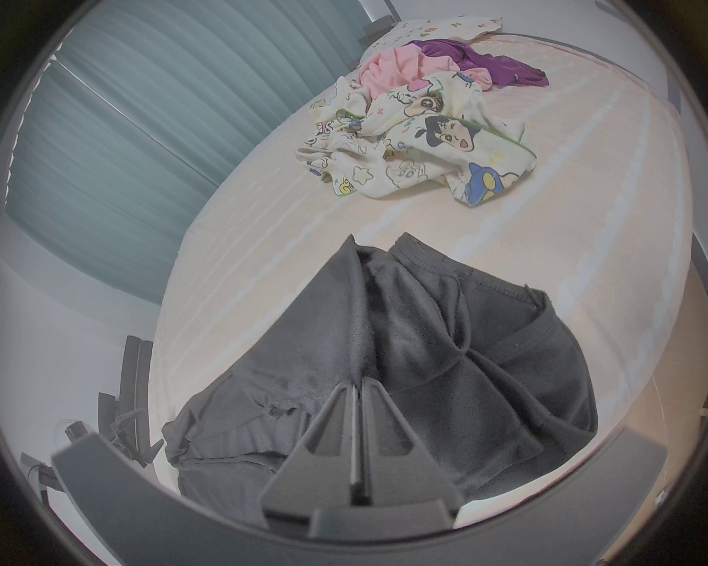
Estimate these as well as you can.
**How big is the depth gap between the point at 281,288 and the point at 502,233, in centimetres? Use a full sentence.**
The distance from the camera to the point at 281,288 minus the distance to the point at 502,233 comes out to 10.1 cm.

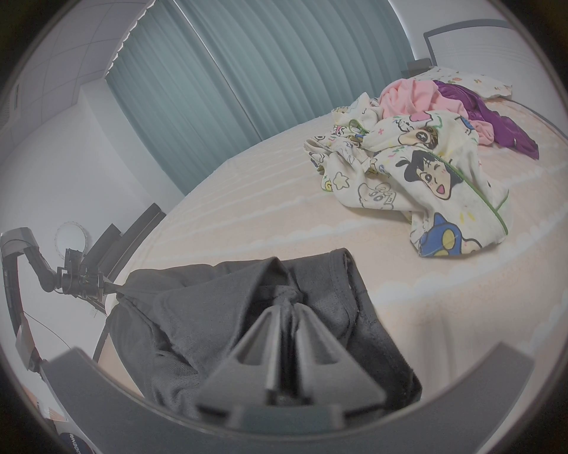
**How big is the depth gap between the point at 269,284 and the point at 372,295, in centimetres? Use a full sentence.**
The distance from the camera to the point at 269,284 minus the distance to the point at 372,295 comes out to 2.3 cm.

